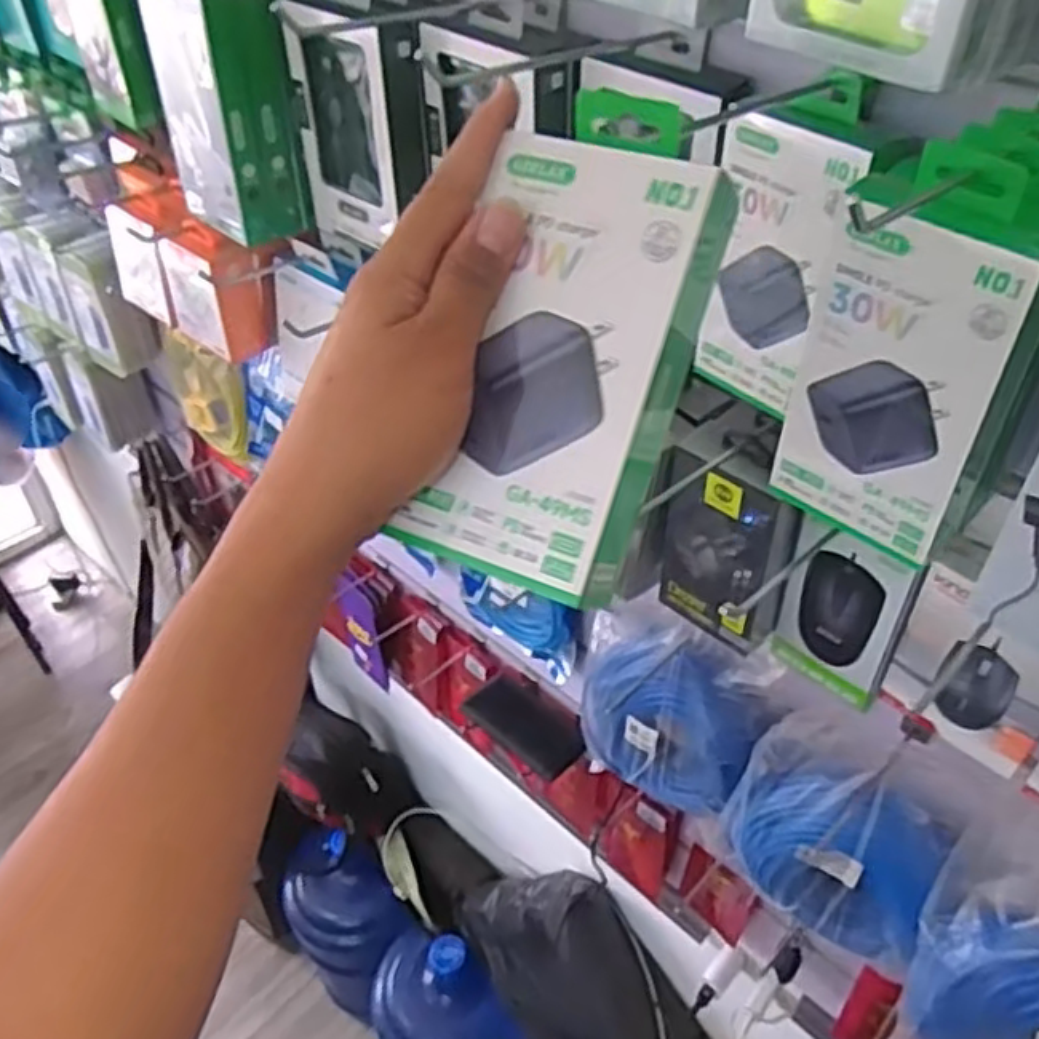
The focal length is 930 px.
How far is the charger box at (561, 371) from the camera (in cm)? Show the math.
Edge pixels: (627, 151), (499, 578)
True span ≈ 17.0 cm
Span in the image = √((627 − 499)² + (578 − 151)²) = 446 px
Depth = focal length × true span ÷ span in the image = 930 × 17.0 ÷ 446 = 35.4 cm
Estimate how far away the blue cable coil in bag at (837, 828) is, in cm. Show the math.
Edge pixels: (738, 784), (935, 880)
True span ≈ 16.9 cm
Span in the image = √((935 − 738)² + (880 − 784)²) = 219 px
Depth = focal length × true span ÷ span in the image = 930 × 16.9 ÷ 219 = 71.8 cm
